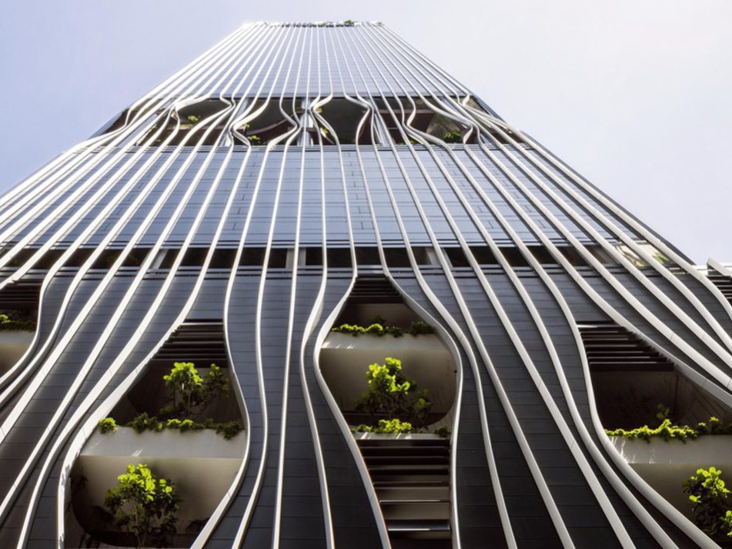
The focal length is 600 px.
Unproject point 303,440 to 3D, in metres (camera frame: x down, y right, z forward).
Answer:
(4.10, -1.58, 15.12)

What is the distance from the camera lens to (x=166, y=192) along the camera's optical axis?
32.5m

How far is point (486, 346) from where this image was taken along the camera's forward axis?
1904cm

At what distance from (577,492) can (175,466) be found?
372 inches

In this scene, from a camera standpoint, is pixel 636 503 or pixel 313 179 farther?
pixel 313 179

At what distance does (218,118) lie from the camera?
47.9 m

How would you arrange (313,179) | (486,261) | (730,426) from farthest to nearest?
1. (313,179)
2. (486,261)
3. (730,426)

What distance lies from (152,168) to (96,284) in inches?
625

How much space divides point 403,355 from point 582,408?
17.8ft

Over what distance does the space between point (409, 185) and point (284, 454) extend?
74.0 ft

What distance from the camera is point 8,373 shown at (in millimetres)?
16521

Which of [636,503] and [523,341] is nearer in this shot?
[636,503]

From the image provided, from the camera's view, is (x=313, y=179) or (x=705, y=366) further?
(x=313, y=179)

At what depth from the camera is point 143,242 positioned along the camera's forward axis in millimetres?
26471

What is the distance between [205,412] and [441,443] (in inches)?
297

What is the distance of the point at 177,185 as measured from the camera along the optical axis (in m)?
33.9

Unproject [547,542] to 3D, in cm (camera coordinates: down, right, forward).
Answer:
(546, 368, 1284)

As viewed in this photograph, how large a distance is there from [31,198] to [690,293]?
30767mm

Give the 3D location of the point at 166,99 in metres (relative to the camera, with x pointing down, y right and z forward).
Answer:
(-15.91, -18.14, 53.25)

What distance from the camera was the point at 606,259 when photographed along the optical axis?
26.0m

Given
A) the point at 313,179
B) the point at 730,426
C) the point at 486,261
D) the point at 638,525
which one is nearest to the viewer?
the point at 638,525

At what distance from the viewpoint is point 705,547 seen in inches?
496

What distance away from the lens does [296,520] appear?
13.1 metres
